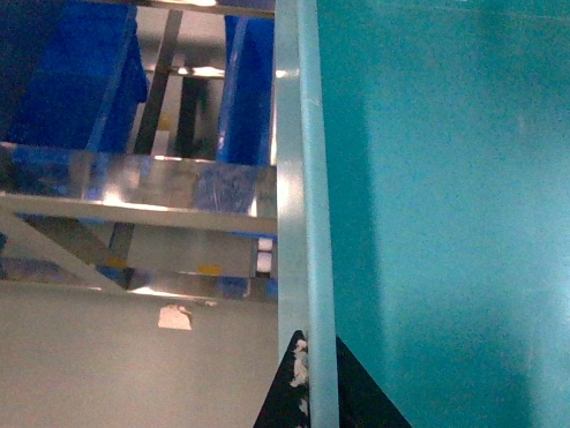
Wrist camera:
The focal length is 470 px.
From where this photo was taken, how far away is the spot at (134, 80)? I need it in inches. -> 29.8 inches
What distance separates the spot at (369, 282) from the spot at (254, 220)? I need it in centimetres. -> 13.9 centimetres
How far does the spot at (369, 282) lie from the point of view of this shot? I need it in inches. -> 7.1 inches
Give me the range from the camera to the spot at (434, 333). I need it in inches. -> 7.1 inches
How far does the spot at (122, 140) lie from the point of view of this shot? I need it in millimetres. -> 724 millimetres
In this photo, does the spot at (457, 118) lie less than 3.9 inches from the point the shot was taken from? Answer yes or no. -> no
